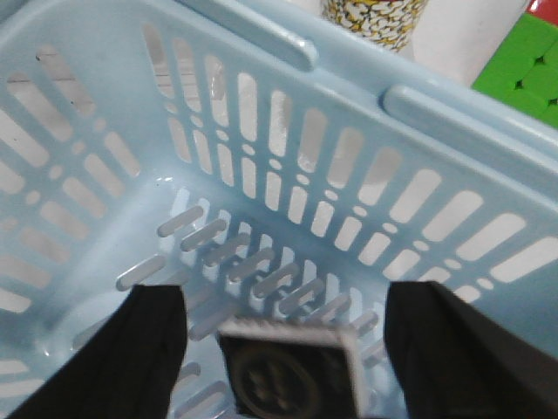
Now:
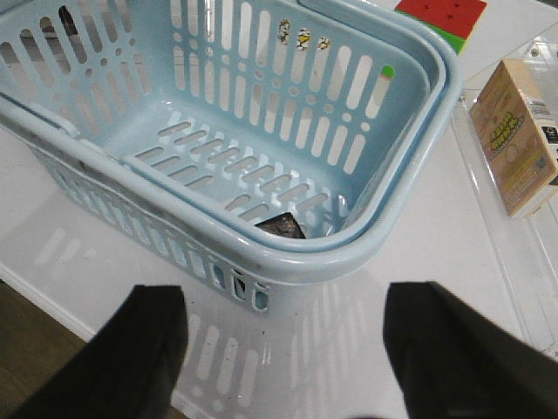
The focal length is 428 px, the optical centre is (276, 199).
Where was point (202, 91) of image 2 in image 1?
[217, 170]
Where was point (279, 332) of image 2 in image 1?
out of view
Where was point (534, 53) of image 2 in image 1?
out of view
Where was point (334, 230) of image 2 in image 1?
hidden
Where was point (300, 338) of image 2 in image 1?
out of view
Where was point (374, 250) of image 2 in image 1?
out of view
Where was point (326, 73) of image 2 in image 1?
[426, 212]
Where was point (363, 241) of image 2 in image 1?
out of view
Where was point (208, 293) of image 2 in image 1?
out of view
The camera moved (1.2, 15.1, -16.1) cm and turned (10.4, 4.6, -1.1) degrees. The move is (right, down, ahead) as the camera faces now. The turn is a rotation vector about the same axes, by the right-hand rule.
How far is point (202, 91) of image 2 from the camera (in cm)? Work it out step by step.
Same point in image 1: (217, 170)
Lens distortion: small
With the camera's turn undone = (217, 170) rotated by (-10.4, -4.6, 1.1) degrees = (181, 247)
Shift in y = 247 - 91 = 156 px
Pixels from centre = 247 - 199 = 48 px
Depth = (focal length * move down - pixels from centre * move ahead) / shift = (428 * 15.1 - 48 * (-16.1)) / 156 = (6462.8 - (-772.8)) / 156 = 7235.6 / 156 = 46.4 cm
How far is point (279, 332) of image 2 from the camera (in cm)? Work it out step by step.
Same point in image 1: out of view, so can't triangulate
Depth by eye ~ 37.1 cm
